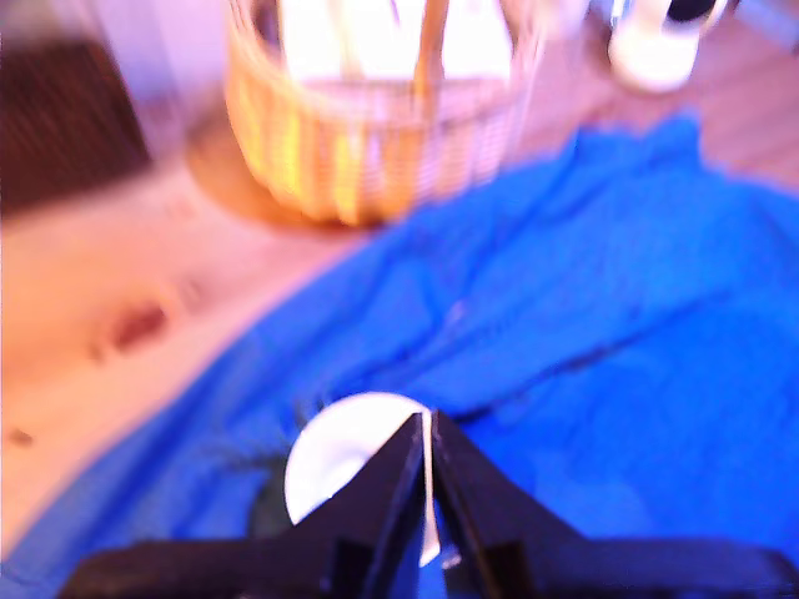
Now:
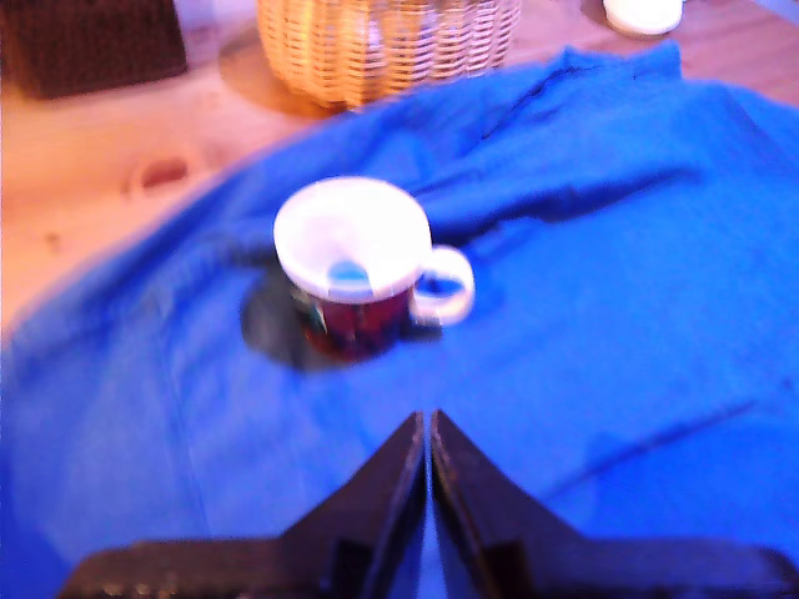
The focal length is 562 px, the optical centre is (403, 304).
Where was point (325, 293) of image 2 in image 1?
hidden
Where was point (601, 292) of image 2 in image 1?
[633, 458]
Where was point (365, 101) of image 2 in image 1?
[361, 218]
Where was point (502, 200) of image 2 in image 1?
[529, 371]
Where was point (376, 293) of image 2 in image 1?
hidden
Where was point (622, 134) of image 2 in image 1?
[650, 266]
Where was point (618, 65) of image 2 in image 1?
[634, 148]
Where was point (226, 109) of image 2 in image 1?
[201, 222]
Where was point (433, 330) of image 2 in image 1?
hidden
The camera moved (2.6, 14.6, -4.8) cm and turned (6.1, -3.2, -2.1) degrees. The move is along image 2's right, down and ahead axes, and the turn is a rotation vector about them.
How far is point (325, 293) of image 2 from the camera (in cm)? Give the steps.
In image 1: hidden, so can't triangulate
Depth by eye ≈ 27.6 cm
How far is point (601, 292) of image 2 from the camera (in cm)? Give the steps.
In image 1: (633, 458)
Lens distortion: small
With the camera's turn undone = (633, 458) rotated by (-6.1, 3.2, 2.1) degrees = (673, 539)
Parallax in y = 539 − 292 = 247 px
Pixels from centre = 539 − 304 = 235 px
Depth = (focal length × move down − pixels from centre × move ahead) ÷ parallax = (562 × 14.6 − 235 × (-4.8)) ÷ 247 = (8205.2 − (-1128)) ÷ 247 = 9333.2 ÷ 247 = 37.8 cm
